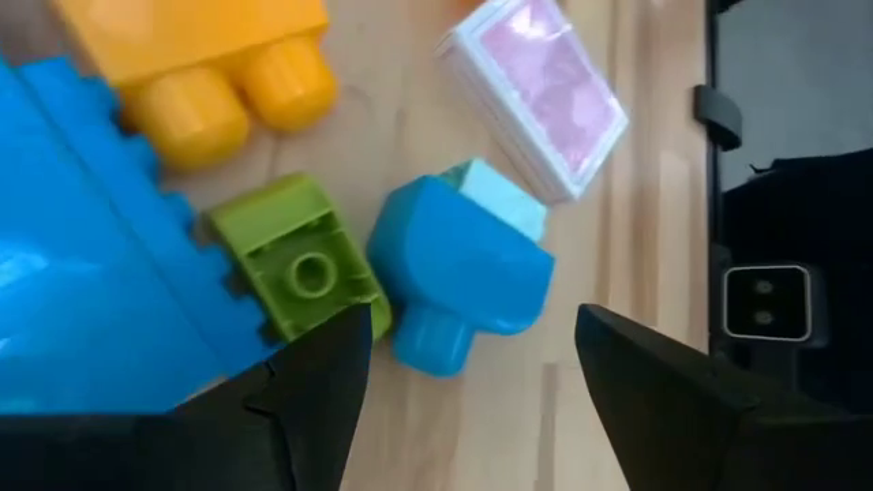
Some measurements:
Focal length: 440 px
[request] Along the gripper's pointing direction, would the pink-white card pack lie beyond a 8.7cm advance?
A) Yes
B) No
[reply] A) Yes
[request] How much should the hand move in the plane at right angles to the fingers to point right at the small green block near [302, 266]?
A) 5.2cm left, 0.5cm up
B) 5.2cm right, 0.5cm up
[reply] A) 5.2cm left, 0.5cm up
[request] Which way and how far, horizontally and vertically, to line the fingers up with the pink-white card pack?
A) 3.3cm right, 5.6cm up
B) 3.3cm left, 5.6cm down
C) 3.3cm right, 5.6cm down
D) 3.3cm left, 5.6cm up
[reply] A) 3.3cm right, 5.6cm up
[request] Determine the vertical component, in the gripper camera image, of the yellow block near [205, 62]'s offset from the gripper's pointing line.
A) 6.2cm down
B) 6.2cm up
[reply] B) 6.2cm up
[request] The yellow block near [205, 62] is on the left or the right of the end effector?
A) left
B) right
[reply] A) left
[request] what is distance of the yellow block near [205, 62] to the camera
A) 11.5cm
B) 8.2cm
[reply] A) 11.5cm
[request] How far left/right must the TCP travel to sit in line with the large blue block near [82, 285]?
A) 8.8cm right
B) 8.8cm left
[reply] B) 8.8cm left
[request] Which side would I find the light blue rounded block near [504, 199] on relative to my fingers, left or right?
A) right
B) left
[reply] A) right
